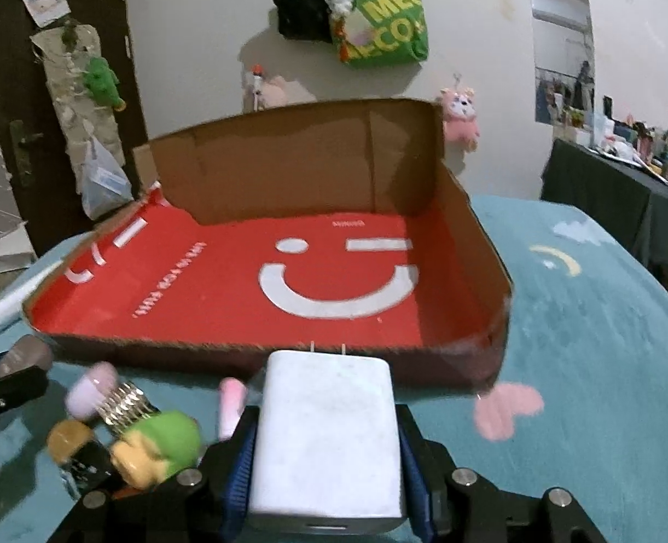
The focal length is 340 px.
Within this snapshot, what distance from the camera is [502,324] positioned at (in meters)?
0.137

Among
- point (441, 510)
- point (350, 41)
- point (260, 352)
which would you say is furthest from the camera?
point (350, 41)

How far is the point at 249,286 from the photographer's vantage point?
28.4cm

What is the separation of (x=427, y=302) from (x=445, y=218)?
105 mm

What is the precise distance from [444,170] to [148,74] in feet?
5.353

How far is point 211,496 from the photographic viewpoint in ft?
0.204

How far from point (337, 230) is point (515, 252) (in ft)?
0.644

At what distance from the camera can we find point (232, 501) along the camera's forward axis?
63 mm

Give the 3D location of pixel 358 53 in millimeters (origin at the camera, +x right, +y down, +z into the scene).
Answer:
(89, -788, 1018)

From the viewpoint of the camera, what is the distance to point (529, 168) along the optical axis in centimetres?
123.1

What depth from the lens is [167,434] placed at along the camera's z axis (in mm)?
125

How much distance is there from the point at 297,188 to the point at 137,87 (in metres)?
1.522

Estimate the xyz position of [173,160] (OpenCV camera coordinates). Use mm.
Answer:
(-208, -154, 392)

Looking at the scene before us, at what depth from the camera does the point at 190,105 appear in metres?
1.330

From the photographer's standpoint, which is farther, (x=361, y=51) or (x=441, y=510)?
(x=361, y=51)

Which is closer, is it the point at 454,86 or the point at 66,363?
the point at 66,363

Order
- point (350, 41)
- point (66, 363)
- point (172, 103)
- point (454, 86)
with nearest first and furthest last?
point (66, 363)
point (350, 41)
point (454, 86)
point (172, 103)

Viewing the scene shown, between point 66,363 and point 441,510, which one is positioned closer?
point 441,510

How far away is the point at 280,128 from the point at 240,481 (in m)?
0.366

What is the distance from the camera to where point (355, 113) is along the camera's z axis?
34.2 centimetres

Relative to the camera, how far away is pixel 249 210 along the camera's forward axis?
41.8 centimetres

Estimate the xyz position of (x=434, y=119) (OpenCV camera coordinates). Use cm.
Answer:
(10.6, -16.7, 32.3)

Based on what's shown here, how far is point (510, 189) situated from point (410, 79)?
62.2cm
